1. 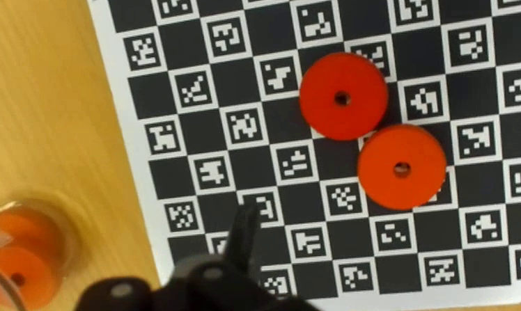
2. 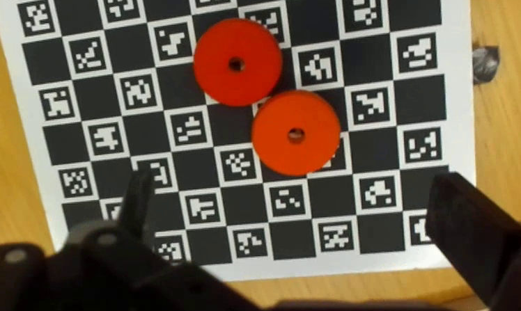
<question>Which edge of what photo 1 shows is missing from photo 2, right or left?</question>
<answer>left</answer>
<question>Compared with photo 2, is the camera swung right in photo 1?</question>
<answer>no</answer>
